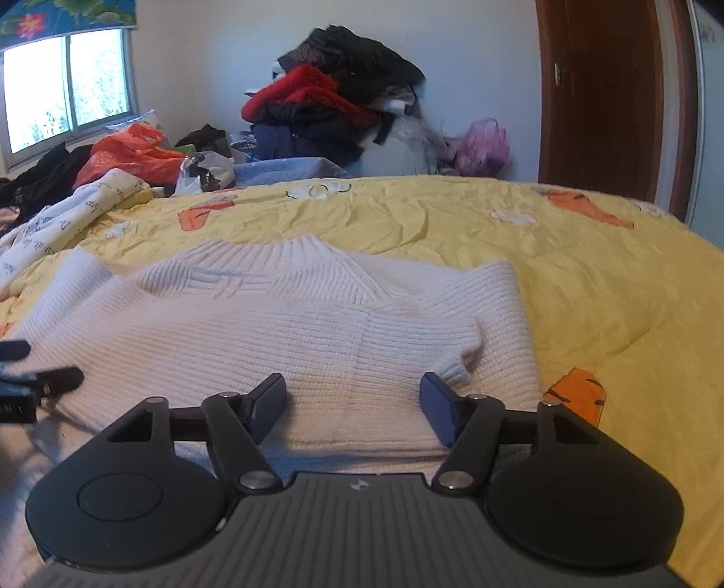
estimated depth of pixel (459, 271): 25 centimetres
pixel (546, 389) camera depth: 16 centimetres
straight-line distance pixel (189, 329) to pixel (221, 173): 67 centimetres
pixel (546, 389)–pixel (607, 426) distance: 4 centimetres
3D distance between pixel (459, 271) and pixel (312, 385): 15 centimetres
pixel (399, 267) or pixel (607, 426) nearer camera: pixel (607, 426)
camera depth of pixel (221, 173): 74 centimetres
